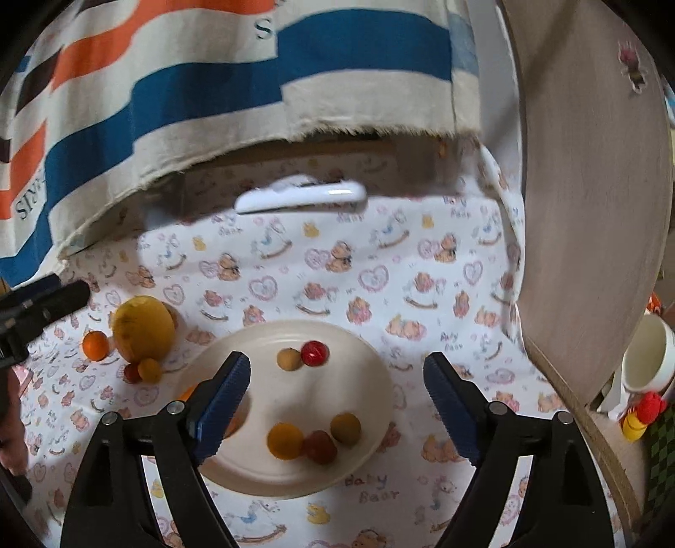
Query: Does the red cherry tomato at pixel 312,353 stretch wider than 0.05 meters?
Result: No
Query: From the camera, how far is the plate?
Result: The picture puts the plate at a depth of 0.216 meters.
Query: Estimate the camera's range to the red cherry tomato at pixel 312,353.
Result: The red cherry tomato at pixel 312,353 has a depth from the camera of 0.245 meters.
